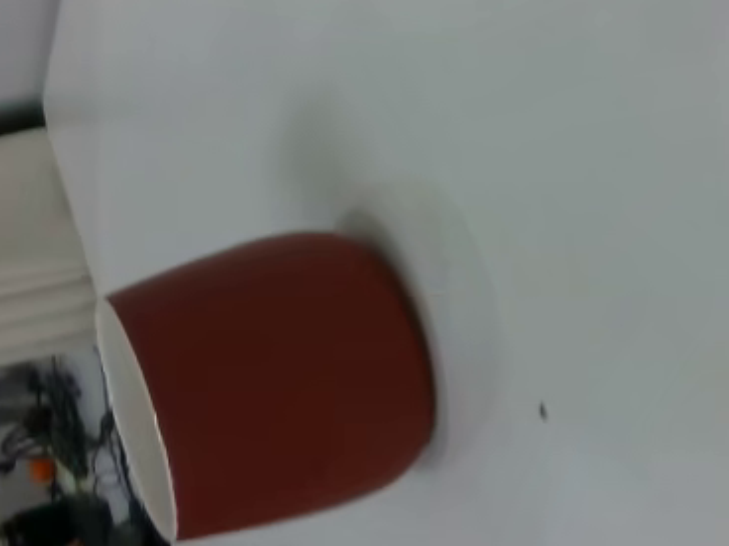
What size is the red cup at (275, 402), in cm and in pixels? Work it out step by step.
Actual size ≈ 8.6 cm
Endpoints: (234, 247), (306, 513)
Size in pixels = √((306 - 234)² + (513 - 247)²) = 276 px
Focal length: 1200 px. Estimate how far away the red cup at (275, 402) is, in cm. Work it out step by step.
Depth = focal length × actual size / size in pixels = 1200 × 8.6 / 276 = 37.4 cm
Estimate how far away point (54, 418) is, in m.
2.071
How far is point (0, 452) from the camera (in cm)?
179.2
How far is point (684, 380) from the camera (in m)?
0.260
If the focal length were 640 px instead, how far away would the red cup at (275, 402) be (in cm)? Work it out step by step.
Depth = focal length × actual size / size in pixels = 640 × 8.6 / 276 = 19.9 cm
